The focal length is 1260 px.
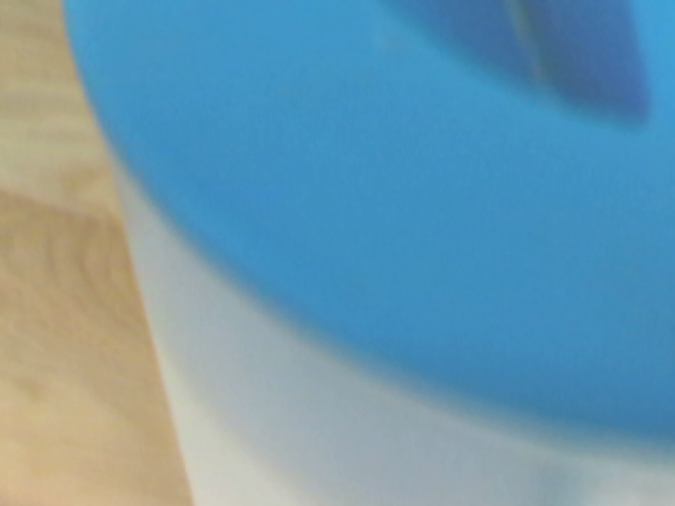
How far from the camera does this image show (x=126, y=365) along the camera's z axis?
36.0 centimetres

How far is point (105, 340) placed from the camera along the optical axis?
0.364 m

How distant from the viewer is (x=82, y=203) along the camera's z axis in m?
0.393

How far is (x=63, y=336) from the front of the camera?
1.196 feet

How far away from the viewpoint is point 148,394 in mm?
355

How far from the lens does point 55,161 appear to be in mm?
401
